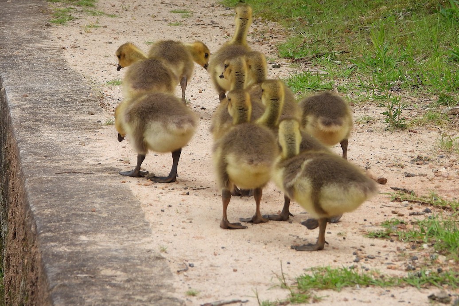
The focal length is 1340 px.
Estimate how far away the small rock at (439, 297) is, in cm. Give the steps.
Endpoints: (428, 295), (450, 301)
True size ≈ 12.1 cm
Apparent size = √((450 − 428)² + (301 − 295)²) = 23 px
Depth = focal length × true size ÷ apparent size = 1340 × 12.1 ÷ 23 = 705.0 cm
